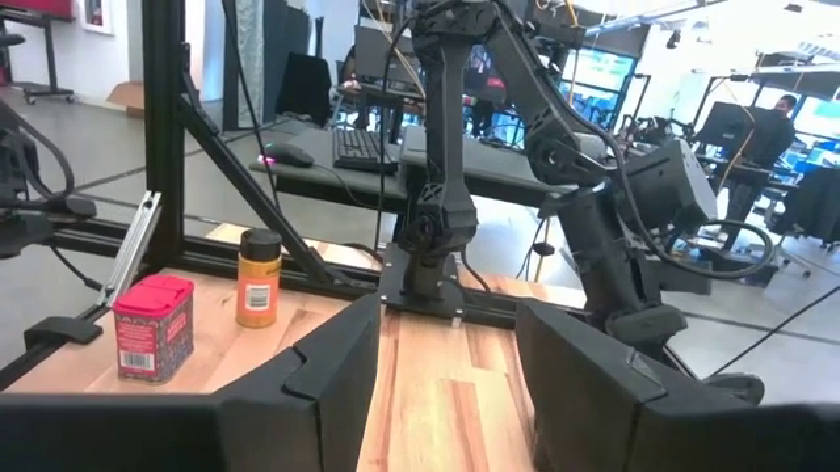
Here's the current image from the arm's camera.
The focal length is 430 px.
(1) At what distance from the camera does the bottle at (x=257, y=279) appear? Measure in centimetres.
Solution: about 48 cm
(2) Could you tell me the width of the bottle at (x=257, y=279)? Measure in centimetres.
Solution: about 5 cm
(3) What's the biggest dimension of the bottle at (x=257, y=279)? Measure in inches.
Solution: about 5 in
